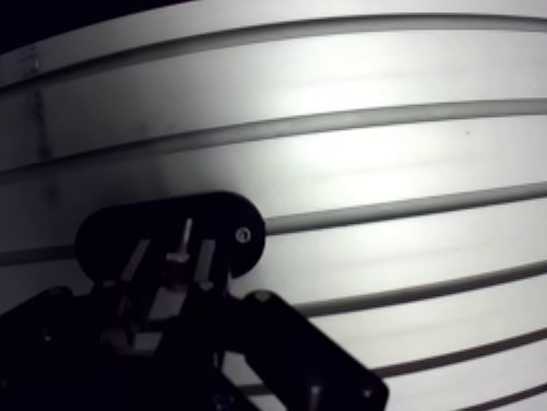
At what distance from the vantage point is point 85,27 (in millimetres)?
198

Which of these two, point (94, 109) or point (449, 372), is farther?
point (449, 372)

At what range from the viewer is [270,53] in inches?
7.97

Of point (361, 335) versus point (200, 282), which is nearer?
point (200, 282)

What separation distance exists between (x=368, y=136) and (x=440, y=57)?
61mm

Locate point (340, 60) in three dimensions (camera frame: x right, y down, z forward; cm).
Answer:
(3.4, -7.4, 20.3)

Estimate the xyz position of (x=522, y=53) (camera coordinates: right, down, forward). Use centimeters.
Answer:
(14.6, -8.9, 20.2)

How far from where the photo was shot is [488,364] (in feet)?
0.775

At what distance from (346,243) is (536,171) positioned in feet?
0.412

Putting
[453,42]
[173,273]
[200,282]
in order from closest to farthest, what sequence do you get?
[200,282], [173,273], [453,42]

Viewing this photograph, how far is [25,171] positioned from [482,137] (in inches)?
10.37

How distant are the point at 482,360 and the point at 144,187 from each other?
0.765ft

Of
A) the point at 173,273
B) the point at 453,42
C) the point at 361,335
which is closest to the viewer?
the point at 173,273

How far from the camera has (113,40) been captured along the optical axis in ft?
0.656

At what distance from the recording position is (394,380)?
0.237 metres

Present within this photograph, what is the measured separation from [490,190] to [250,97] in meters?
0.146

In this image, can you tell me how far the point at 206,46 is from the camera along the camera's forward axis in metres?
0.207

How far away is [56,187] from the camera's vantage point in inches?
8.40

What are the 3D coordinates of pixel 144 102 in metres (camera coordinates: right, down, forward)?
(-0.066, -0.054, 0.206)

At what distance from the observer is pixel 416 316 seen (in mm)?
228

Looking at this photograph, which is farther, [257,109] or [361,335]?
[361,335]

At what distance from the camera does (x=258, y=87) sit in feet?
0.674

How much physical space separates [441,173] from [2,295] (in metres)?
0.276
